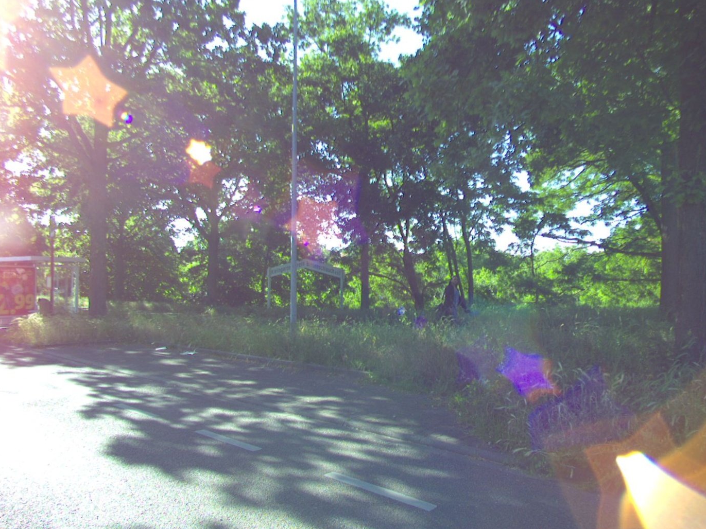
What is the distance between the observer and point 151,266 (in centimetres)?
3434

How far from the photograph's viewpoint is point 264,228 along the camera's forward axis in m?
19.4

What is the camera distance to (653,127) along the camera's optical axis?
550 centimetres

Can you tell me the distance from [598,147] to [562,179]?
19.8 metres

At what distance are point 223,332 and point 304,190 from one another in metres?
17.2

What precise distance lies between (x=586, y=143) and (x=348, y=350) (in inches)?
198

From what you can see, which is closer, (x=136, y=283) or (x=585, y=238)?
(x=585, y=238)

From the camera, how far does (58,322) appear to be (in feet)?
42.7

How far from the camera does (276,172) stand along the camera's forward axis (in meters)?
23.5

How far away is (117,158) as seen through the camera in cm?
1790

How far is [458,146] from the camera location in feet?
17.6

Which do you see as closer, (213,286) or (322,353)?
(322,353)

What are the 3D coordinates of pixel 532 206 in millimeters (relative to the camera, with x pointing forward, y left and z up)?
(25061, -8737, 2751)

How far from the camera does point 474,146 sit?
15.5 feet

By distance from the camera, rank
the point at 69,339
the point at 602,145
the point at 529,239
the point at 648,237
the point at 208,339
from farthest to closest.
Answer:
the point at 648,237 → the point at 529,239 → the point at 69,339 → the point at 208,339 → the point at 602,145

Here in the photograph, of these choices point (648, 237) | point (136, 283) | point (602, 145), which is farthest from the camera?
point (136, 283)

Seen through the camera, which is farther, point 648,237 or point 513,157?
point 648,237

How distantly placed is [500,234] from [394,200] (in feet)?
16.9

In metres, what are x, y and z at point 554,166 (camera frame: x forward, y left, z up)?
(11.02, -4.30, 2.03)

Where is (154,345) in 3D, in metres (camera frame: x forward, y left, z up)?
(12.33, 4.79, -1.89)

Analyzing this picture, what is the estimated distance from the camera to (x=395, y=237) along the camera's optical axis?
24211 mm

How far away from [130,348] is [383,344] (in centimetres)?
676

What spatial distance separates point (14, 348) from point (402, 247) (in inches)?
639
